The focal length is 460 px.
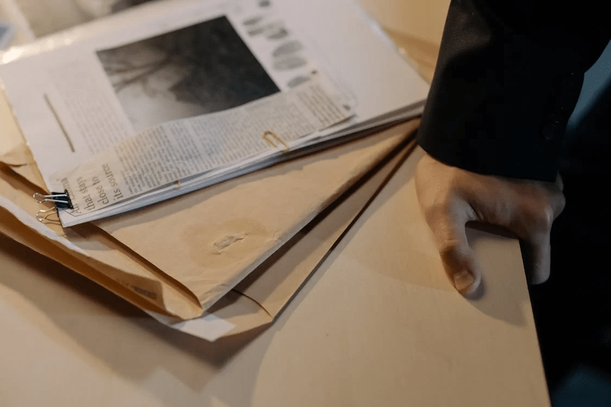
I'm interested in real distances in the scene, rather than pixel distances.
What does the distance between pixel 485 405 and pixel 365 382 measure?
77 millimetres

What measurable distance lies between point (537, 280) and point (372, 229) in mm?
158

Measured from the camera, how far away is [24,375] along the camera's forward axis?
0.30 metres

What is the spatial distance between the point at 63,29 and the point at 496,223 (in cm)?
54

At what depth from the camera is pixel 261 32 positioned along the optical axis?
1.75 feet

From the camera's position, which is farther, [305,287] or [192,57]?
[192,57]

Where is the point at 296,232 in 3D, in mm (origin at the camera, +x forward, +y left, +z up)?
(370, 7, -23)

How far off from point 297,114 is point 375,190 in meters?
0.11

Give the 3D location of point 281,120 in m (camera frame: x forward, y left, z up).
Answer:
(0.44, 0.02, 0.08)

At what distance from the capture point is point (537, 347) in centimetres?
32

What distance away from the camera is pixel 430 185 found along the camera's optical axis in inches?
15.5

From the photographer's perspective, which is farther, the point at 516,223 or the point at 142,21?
the point at 142,21

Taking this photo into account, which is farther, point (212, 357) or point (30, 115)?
point (30, 115)

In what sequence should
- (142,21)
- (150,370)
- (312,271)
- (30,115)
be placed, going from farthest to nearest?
(142,21) > (30,115) > (312,271) > (150,370)

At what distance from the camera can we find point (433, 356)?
0.31 metres

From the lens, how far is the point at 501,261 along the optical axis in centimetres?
37

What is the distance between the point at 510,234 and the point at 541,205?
33mm

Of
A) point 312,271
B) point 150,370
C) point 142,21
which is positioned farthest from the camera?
point 142,21

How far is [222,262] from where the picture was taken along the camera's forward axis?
34cm

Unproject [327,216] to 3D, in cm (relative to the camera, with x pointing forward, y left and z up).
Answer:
(39, -2, -1)

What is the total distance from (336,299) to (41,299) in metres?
0.21

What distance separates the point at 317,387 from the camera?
11.7 inches

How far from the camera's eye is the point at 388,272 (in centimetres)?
36
